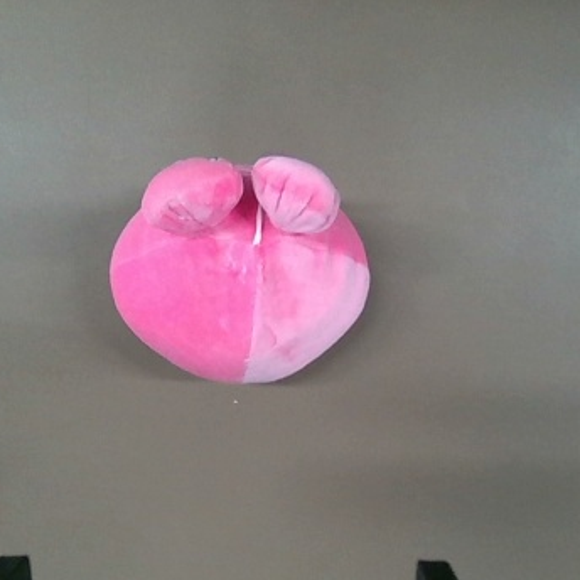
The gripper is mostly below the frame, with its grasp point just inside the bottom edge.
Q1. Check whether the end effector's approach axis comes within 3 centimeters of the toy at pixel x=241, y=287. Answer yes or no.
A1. No.

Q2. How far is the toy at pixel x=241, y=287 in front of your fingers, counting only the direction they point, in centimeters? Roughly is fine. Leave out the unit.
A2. 25

